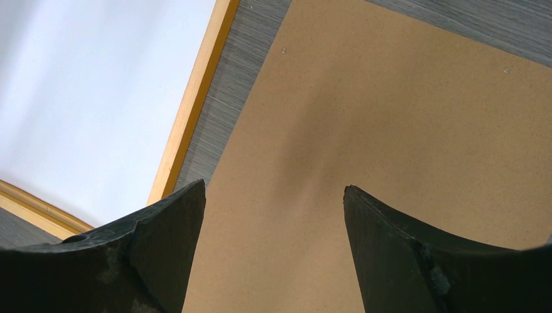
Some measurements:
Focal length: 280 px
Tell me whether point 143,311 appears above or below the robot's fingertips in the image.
below
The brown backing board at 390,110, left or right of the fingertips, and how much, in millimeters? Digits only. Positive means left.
-111
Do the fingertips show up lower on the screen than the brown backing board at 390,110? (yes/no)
yes
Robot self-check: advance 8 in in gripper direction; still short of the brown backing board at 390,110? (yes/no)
no
